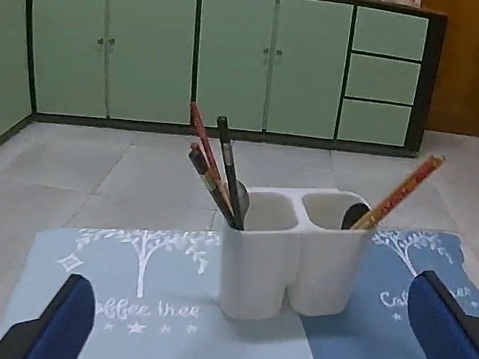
Prompt: Would the twin white holder make it through a 6 centimetres-wide passage?
Response: Nope

Prompt: Say how far the red-handled chopstick located at x=409, y=185 is from the twin white holder located at x=291, y=244.
Response: About 12.1 centimetres

